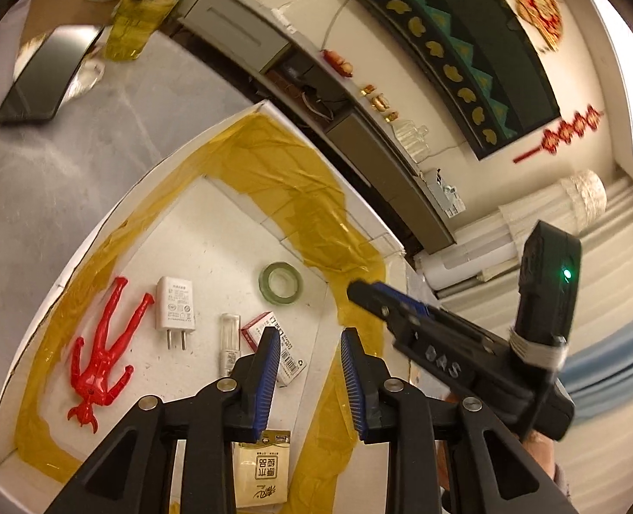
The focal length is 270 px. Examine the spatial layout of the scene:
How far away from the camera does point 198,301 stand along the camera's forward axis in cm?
21.9

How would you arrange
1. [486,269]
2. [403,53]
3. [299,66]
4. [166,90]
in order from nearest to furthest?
[166,90]
[403,53]
[299,66]
[486,269]

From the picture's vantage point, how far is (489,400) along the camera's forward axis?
0.09 meters

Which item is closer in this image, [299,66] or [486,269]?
[299,66]

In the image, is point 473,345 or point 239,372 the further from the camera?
point 473,345

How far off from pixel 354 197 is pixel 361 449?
0.766 ft

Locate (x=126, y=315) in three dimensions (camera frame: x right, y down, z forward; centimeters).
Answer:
(-14.7, 4.4, 16.3)

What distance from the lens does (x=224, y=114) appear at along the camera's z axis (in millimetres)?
355

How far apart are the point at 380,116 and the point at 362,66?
35.5 centimetres

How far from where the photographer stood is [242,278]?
26.6cm

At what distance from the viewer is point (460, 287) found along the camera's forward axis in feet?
6.49

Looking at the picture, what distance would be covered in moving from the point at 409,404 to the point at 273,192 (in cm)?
24.8

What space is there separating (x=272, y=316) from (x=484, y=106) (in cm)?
176.2

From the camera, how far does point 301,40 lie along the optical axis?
1.06 meters

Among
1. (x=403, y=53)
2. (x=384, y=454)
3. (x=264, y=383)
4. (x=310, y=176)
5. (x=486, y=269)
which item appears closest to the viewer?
(x=264, y=383)

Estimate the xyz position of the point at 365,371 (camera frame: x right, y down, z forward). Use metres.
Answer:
(0.018, 0.040, 0.086)

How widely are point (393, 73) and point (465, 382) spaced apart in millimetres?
1736

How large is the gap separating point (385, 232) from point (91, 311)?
11.33 inches

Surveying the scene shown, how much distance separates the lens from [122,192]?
0.648 ft

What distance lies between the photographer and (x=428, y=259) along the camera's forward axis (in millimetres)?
1929

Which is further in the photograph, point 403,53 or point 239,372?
point 403,53

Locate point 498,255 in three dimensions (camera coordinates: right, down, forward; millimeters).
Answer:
(1349, -25, 1631)

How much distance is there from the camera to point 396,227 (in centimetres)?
194.3
